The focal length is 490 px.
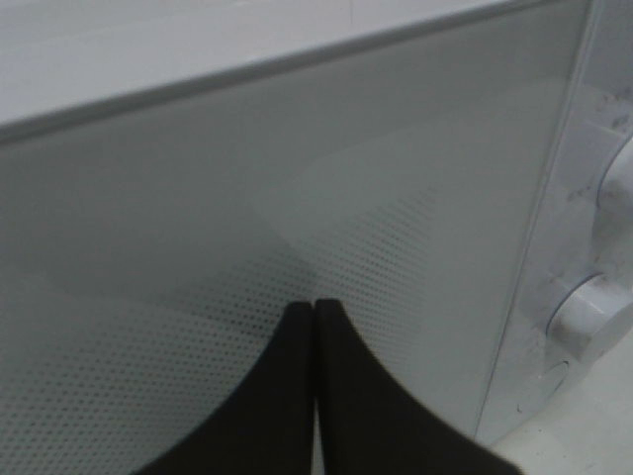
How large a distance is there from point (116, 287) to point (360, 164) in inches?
2.31

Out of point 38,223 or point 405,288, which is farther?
point 405,288

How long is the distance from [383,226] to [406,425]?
0.066 metres

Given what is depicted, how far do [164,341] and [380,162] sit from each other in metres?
0.064

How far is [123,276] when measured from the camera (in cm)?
9.5

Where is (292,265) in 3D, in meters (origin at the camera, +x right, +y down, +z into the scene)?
(-0.005, 0.012, 0.117)

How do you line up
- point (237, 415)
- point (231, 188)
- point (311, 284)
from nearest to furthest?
point (237, 415) < point (231, 188) < point (311, 284)

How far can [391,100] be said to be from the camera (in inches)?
4.33

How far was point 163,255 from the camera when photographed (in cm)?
9.7

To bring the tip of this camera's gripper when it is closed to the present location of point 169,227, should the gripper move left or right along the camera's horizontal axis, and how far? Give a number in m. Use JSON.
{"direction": "left", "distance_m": 0.028}

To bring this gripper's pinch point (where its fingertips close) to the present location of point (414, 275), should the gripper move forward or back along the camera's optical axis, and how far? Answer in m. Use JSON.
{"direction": "forward", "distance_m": 0.028}

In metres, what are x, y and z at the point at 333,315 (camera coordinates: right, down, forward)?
(0.004, 0.022, 0.107)

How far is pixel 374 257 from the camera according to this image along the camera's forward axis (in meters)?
0.133

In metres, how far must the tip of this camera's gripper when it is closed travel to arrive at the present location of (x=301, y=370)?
0.035

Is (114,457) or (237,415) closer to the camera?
(237,415)

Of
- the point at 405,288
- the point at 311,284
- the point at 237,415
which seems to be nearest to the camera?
the point at 237,415

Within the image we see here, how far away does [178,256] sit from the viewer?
9.9cm

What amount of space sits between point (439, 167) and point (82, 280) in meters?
0.089

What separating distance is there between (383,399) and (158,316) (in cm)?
5.2

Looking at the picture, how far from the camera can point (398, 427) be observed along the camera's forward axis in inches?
2.68

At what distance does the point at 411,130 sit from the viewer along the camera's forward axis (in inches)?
4.64

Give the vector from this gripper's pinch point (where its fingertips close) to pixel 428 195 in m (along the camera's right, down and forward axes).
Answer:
(0.031, -0.037, 0.013)

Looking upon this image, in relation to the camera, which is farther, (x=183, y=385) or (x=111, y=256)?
(x=183, y=385)

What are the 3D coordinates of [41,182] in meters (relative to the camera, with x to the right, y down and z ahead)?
(-0.044, -0.005, 0.079)

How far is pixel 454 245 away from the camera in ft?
0.501

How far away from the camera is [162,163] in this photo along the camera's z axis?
8.8 centimetres

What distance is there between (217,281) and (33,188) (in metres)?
0.041
